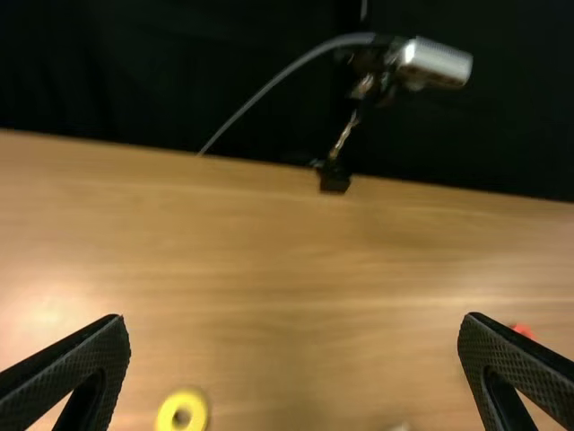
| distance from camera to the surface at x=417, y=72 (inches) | 14.3 |
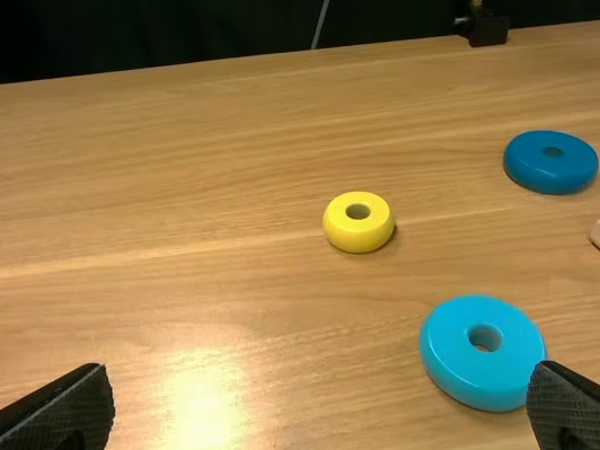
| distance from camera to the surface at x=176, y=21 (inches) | 23.3 |
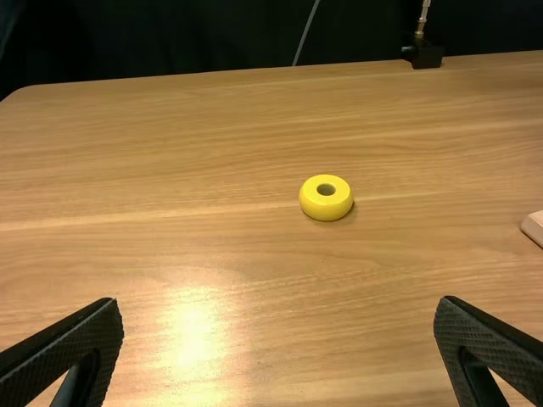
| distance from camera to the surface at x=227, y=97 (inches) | 19.4 |
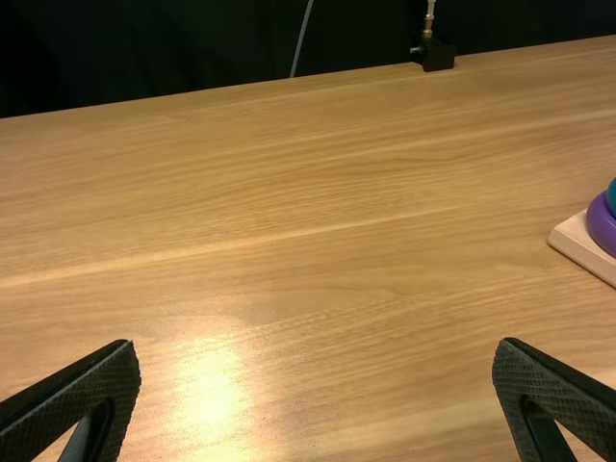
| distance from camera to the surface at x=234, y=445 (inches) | 7.7 |
